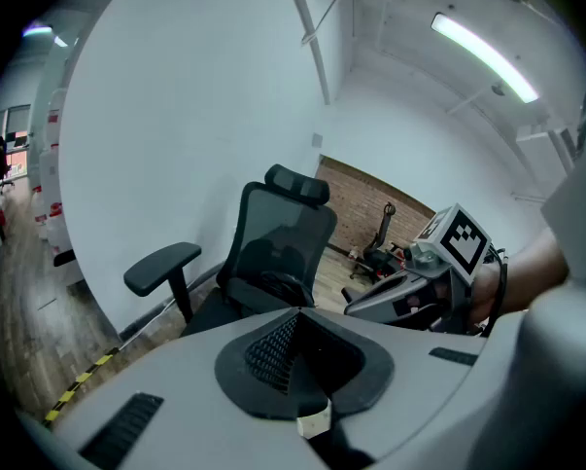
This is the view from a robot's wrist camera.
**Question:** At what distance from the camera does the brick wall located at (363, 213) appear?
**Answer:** Roughly 2286 mm.

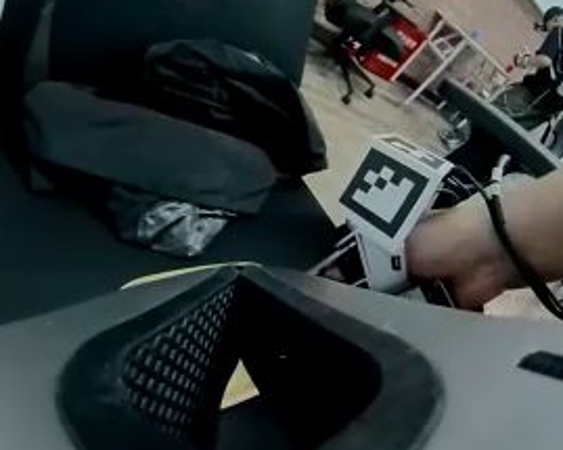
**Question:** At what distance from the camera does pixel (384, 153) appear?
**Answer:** Roughly 250 mm.

